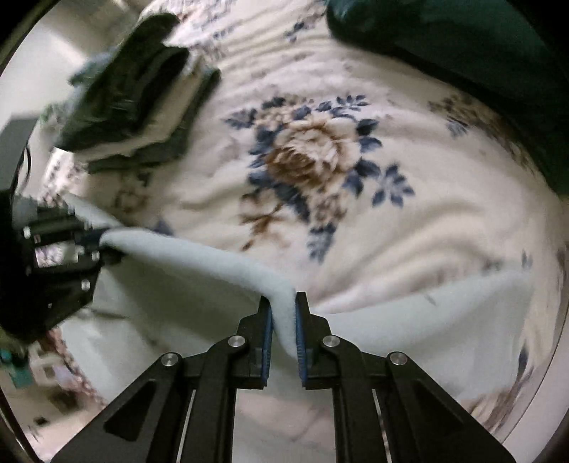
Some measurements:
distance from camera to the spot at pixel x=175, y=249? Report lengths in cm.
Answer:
13.1 centimetres.
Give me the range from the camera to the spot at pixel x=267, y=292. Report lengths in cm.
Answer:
11.7 centimetres.
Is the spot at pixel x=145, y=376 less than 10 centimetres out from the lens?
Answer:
Yep.
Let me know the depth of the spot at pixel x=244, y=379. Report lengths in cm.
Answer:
6.6 centimetres.
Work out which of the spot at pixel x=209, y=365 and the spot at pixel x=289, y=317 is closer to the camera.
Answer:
The spot at pixel x=209, y=365.
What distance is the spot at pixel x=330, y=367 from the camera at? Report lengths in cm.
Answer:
6.9 centimetres.
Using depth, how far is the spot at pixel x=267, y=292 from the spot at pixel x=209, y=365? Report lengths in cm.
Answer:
5.7 centimetres.
